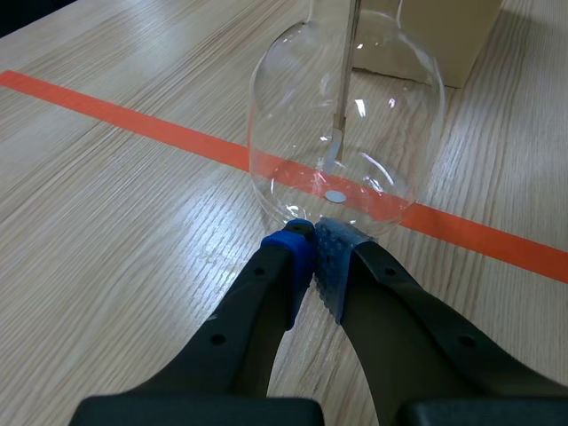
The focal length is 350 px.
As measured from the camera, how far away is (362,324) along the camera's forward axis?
0.327 feet

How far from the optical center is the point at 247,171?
0.223m

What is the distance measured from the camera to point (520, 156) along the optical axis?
0.227 m

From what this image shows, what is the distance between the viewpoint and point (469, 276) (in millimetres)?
176

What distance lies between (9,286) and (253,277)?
0.162 meters

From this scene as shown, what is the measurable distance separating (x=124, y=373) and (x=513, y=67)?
1.166ft

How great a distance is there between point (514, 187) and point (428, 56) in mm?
124

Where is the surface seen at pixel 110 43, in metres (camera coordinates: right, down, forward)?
(-0.170, -0.170, 0.332)

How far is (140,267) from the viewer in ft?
0.602

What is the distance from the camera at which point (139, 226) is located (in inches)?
7.84

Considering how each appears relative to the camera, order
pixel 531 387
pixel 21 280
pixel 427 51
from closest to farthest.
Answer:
pixel 531 387, pixel 21 280, pixel 427 51

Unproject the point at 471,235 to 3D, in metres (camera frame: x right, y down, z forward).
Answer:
(0.101, 0.008, 0.191)

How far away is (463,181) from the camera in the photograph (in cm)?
21.5

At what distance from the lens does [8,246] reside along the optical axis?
0.634 ft

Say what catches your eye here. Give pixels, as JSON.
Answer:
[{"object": "thin rod", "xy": [343, 98]}, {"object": "glass wall", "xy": [293, 169]}]

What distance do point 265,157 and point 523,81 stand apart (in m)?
0.224

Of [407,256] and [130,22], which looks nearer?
[407,256]

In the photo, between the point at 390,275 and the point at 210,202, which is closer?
the point at 390,275
